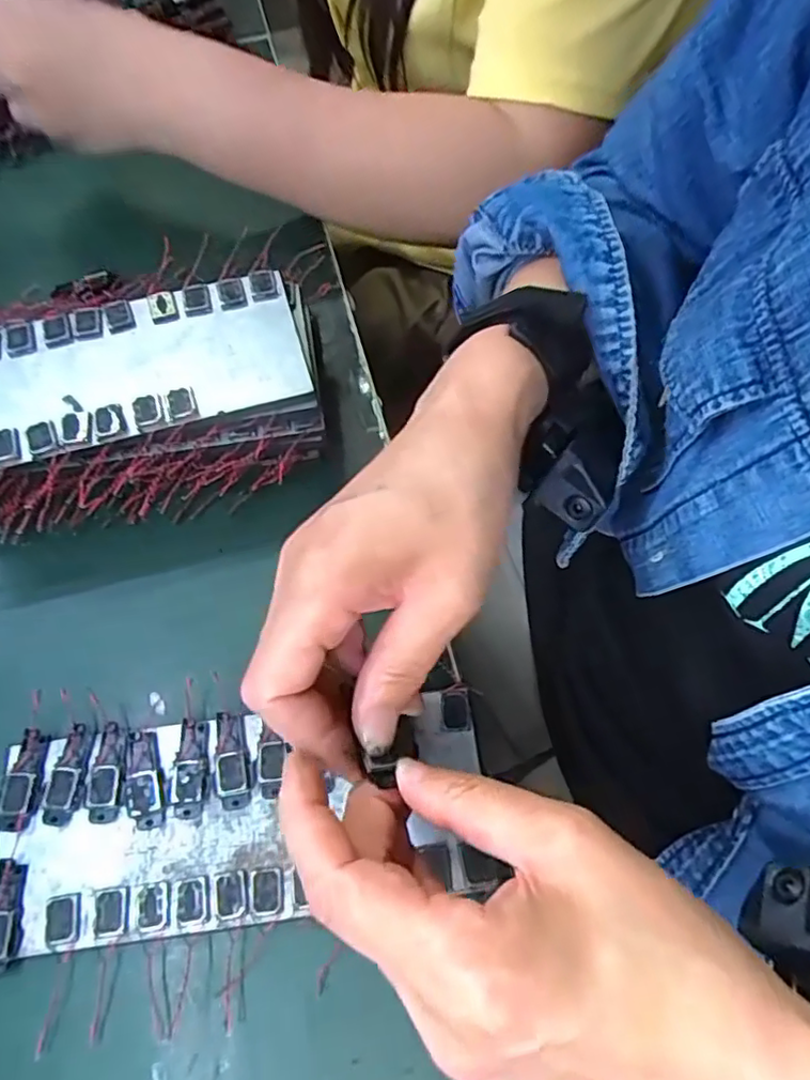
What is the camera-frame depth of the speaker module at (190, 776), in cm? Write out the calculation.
Opposite edges: (197, 721), (185, 820)
Actual size across the view ~ 4.3 cm
Size in the image = sqrt((197 - 185)**2 + (820 - 721)**2) = 100 px
Focal length ~ 650 px
Depth = focal length * actual size / size in the image = 650 * 4.3 / 100 = 27.9 cm
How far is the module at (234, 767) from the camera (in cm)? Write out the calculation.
Opposite edges: (229, 714), (234, 809)
Actual size across the view ~ 4.1 cm
Size in the image = sqrt((234 - 229)**2 + (809 - 714)**2) = 95 px
Depth = focal length * actual size / size in the image = 650 * 4.1 / 95 = 28.1 cm
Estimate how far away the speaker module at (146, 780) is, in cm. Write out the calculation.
Opposite edges: (140, 731), (146, 830)
Actual size across the view ~ 4.2 cm
Size in the image = sqrt((146 - 140)**2 + (830 - 731)**2) = 99 px
Depth = focal length * actual size / size in the image = 650 * 4.2 / 99 = 27.6 cm
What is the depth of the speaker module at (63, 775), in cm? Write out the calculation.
Opposite edges: (82, 723), (53, 826)
Actual size across the view ~ 4.5 cm
Size in the image = sqrt((82 - 53)**2 + (826 - 723)**2) = 107 px
Depth = focal length * actual size / size in the image = 650 * 4.5 / 107 = 27.3 cm
